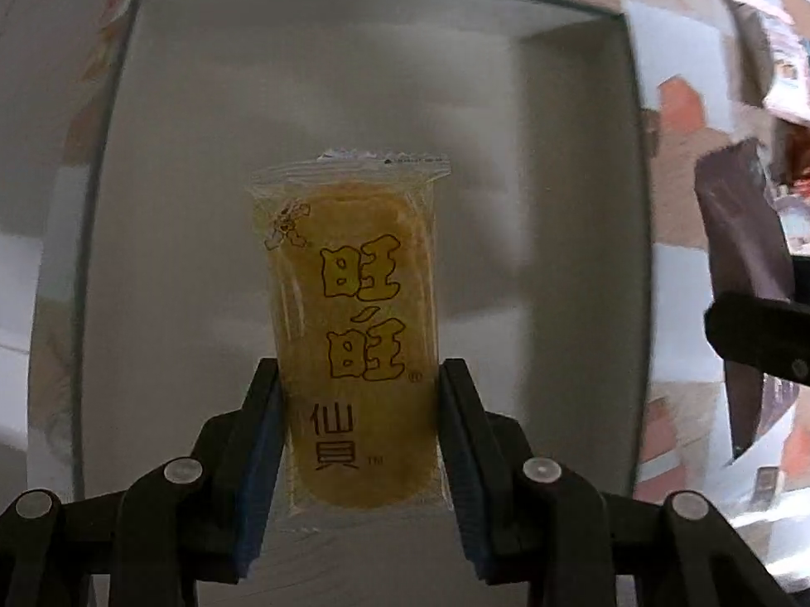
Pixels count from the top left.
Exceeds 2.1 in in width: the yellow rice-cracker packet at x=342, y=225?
No.
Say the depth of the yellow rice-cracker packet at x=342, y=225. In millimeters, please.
111
